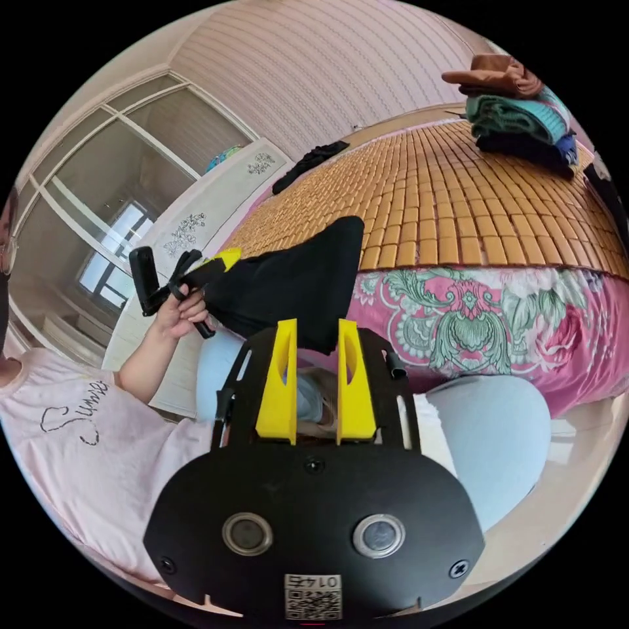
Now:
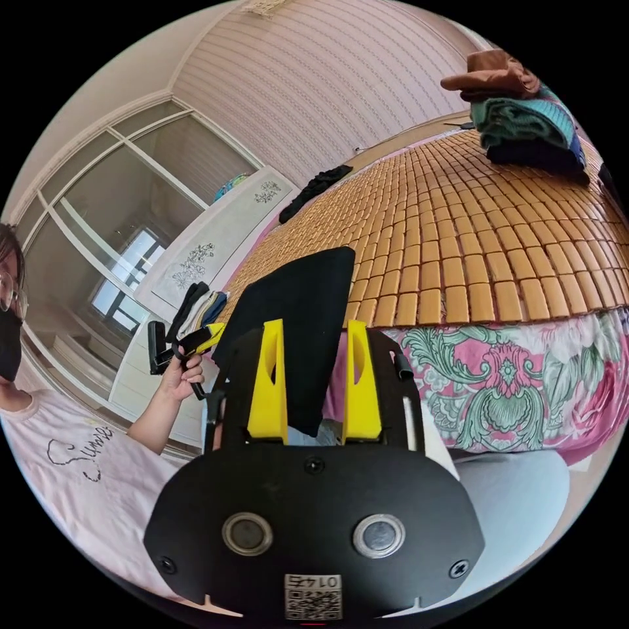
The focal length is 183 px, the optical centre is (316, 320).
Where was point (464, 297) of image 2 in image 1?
[434, 246]
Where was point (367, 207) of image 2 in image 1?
[360, 180]
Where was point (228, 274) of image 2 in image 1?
[220, 242]
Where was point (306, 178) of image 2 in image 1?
[302, 151]
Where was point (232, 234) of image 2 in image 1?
[224, 204]
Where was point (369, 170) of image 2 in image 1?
[365, 147]
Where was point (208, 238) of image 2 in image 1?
[200, 208]
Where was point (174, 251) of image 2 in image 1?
[164, 221]
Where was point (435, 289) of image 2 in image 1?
[411, 242]
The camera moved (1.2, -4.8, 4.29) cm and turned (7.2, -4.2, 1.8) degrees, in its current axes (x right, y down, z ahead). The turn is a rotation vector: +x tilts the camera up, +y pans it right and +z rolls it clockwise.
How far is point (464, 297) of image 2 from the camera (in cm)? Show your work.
Match in image 1: (434, 246)
Lens distortion: too large to triangulate
Estimated depth: about 14.3 cm
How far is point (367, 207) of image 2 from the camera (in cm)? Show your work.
Match in image 1: (360, 180)
Lens distortion: too large to triangulate
Estimated depth: about 37.9 cm
